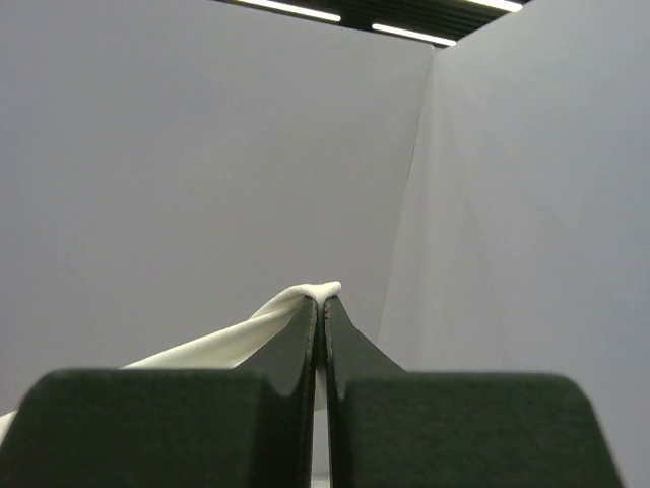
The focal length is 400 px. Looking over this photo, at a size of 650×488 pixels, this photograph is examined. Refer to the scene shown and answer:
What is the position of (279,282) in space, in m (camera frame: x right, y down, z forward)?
(-0.094, 0.069, 0.822)

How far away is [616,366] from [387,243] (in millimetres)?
514

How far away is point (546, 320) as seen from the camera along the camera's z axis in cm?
42.8

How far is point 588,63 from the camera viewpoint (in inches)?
16.12

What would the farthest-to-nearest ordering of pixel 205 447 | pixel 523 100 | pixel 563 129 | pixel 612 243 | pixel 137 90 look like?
pixel 137 90, pixel 523 100, pixel 563 129, pixel 612 243, pixel 205 447

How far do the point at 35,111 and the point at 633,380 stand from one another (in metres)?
0.918

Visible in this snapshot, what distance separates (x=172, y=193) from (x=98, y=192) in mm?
133

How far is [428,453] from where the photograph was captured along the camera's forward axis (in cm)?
3.0

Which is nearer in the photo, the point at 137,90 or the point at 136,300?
the point at 137,90

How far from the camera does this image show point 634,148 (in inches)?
13.87

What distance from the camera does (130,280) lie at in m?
0.781

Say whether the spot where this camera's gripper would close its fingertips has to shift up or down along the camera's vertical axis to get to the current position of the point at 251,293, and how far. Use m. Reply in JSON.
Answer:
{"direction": "down", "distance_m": 0.073}

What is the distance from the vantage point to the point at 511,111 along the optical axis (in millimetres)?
523

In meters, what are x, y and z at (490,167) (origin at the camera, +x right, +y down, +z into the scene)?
(0.231, -0.114, 0.557)

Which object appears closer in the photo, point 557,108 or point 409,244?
point 557,108

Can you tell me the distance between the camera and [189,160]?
743 mm

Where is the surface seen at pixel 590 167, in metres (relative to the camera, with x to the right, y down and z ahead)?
(0.265, -0.081, 0.394)

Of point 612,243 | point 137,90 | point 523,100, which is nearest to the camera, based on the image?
point 612,243

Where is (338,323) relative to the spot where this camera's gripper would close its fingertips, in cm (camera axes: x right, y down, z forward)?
(0.5, 0.1, -4.1)

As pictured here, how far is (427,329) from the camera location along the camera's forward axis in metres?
0.682

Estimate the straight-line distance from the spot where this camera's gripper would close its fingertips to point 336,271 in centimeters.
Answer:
68.5

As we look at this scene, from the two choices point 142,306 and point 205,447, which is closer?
point 205,447

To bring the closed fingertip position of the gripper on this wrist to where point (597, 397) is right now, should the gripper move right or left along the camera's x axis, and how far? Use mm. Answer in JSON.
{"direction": "right", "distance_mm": 251}

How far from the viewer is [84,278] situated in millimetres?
768

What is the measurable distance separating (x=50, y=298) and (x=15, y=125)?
0.322 meters

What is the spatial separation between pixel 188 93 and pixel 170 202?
20.4 centimetres

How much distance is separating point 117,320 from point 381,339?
54.9cm
